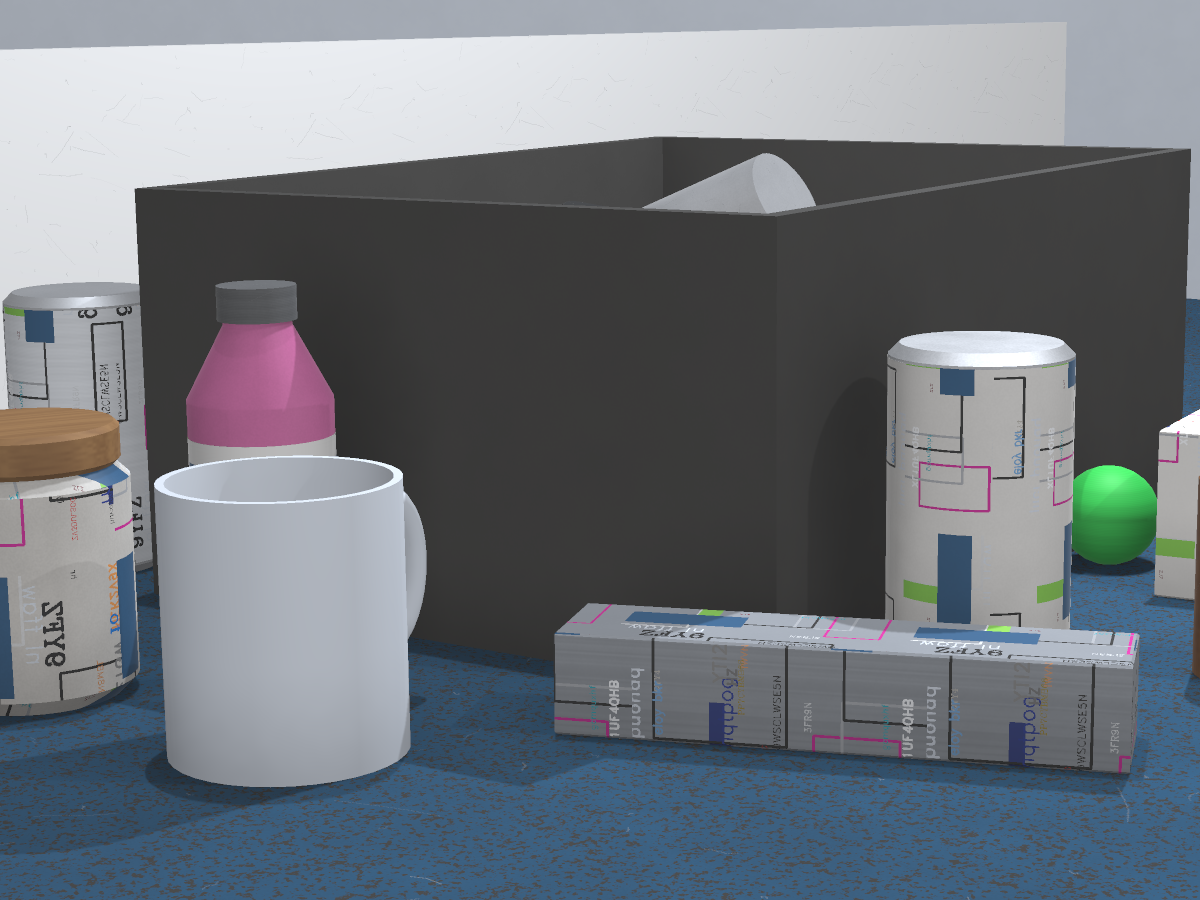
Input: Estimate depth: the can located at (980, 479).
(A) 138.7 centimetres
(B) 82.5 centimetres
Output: B
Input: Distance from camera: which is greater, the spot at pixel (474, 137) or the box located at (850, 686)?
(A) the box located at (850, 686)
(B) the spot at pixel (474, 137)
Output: B
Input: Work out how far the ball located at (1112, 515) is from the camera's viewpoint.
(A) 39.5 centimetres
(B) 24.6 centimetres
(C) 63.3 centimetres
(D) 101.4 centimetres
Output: D
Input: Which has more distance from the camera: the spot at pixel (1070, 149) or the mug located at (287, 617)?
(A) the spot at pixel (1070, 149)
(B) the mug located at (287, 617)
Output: A
